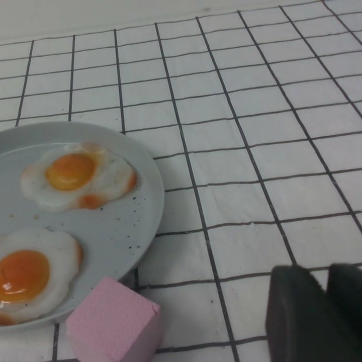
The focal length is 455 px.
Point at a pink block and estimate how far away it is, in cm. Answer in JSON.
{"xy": [114, 324], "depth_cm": 20.8}
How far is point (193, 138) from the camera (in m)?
0.365
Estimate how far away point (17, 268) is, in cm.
27.2
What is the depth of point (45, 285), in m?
0.265
